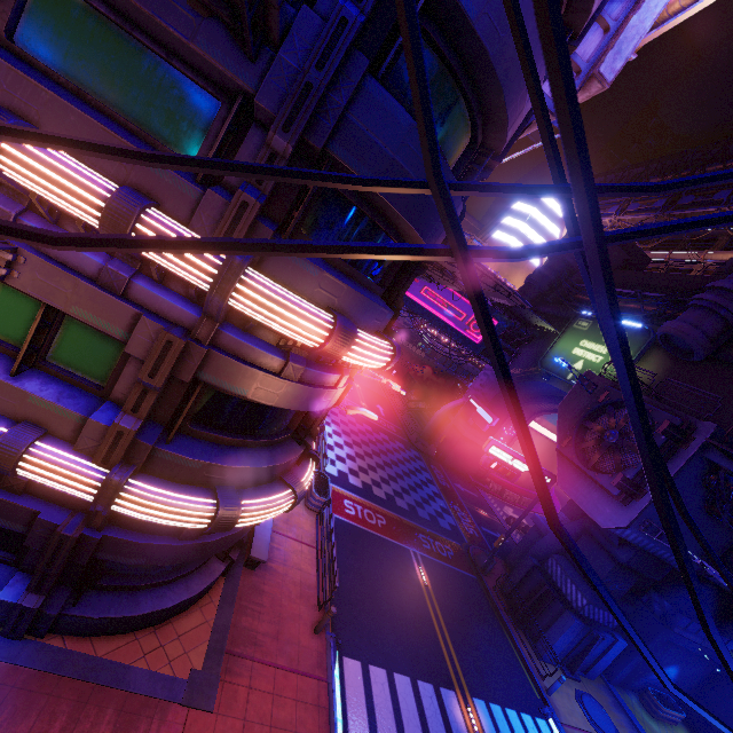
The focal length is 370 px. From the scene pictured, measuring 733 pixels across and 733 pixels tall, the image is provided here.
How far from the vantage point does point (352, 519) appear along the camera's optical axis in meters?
19.3

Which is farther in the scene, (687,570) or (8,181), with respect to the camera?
(8,181)

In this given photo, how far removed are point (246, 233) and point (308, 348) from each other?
2.35m

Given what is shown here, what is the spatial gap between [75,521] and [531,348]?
35.0 meters

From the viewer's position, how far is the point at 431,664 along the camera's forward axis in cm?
1395

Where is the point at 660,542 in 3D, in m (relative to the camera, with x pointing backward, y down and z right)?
(-16.22, 7.78, 13.00)

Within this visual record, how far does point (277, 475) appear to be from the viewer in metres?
9.66

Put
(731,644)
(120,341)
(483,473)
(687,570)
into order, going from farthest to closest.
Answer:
(483,473), (731,644), (120,341), (687,570)

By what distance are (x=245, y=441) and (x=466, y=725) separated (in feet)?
42.2

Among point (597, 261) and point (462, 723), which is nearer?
point (597, 261)

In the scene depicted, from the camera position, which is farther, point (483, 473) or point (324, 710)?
point (483, 473)

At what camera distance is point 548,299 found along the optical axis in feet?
115

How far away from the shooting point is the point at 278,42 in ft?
18.0

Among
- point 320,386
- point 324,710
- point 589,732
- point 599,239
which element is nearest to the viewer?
point 599,239

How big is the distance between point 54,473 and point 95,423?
1.06 metres

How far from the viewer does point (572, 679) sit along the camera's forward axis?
17.9m

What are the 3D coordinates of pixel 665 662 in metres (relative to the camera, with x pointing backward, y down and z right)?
(-19.62, 15.85, 16.04)

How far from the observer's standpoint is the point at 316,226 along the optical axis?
7293 mm

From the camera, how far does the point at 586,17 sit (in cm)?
808

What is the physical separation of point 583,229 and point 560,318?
122 ft

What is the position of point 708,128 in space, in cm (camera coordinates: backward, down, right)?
(-7062, -4580, 6588)

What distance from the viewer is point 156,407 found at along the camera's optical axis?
7.44 metres

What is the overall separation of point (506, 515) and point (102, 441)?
35332 millimetres
